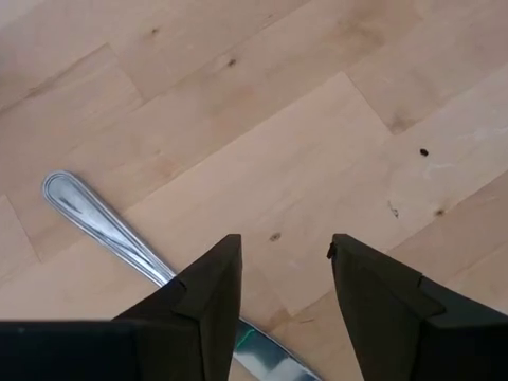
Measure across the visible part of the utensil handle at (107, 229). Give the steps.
Physical span ≈ 1.6 cm
Endpoints: (98, 241), (118, 217)
Span in the image = √((118 - 98)² + (241 - 217)²) = 31 px
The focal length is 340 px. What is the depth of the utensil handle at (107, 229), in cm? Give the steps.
Distance = focal length · physical span / span in the image = 340 · 1.6 / 31 = 17.5 cm
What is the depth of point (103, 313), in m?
0.18
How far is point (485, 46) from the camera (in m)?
0.19
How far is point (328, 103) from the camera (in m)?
0.19
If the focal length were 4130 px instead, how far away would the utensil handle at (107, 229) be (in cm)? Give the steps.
Distance = focal length · physical span / span in the image = 4130 · 1.6 / 31 = 213.2 cm
